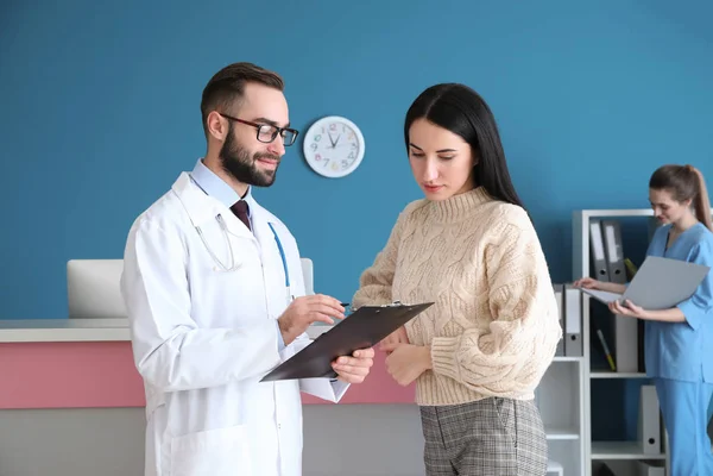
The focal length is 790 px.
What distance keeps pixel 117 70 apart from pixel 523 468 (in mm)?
3798

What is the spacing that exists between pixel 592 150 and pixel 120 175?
2.75 metres

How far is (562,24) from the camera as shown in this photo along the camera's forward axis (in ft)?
15.1

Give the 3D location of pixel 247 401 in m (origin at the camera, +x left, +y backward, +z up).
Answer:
(0.23, -1.65, -0.34)

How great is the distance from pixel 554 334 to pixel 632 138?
11.1ft

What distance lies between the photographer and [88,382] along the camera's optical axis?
2408 millimetres

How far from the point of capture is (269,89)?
5.80 ft

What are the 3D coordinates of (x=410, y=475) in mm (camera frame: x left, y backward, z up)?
(-168, -2461, -738)

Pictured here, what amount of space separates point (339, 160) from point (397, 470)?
96.8 inches

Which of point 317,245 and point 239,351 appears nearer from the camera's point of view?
point 239,351

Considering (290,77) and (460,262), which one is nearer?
(460,262)

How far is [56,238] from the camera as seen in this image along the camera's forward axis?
15.1ft

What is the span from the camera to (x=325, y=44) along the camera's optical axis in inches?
181

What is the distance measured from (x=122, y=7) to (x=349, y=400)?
3125 mm

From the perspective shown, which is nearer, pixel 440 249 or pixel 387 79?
pixel 440 249

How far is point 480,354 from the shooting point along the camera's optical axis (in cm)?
149

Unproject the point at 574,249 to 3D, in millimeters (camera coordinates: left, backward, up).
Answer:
(-1234, -4473, -64)

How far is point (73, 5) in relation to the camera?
4602 millimetres

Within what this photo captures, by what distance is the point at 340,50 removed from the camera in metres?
4.61

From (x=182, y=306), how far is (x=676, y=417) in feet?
9.30

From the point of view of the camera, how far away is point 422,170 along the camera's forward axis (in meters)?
1.62
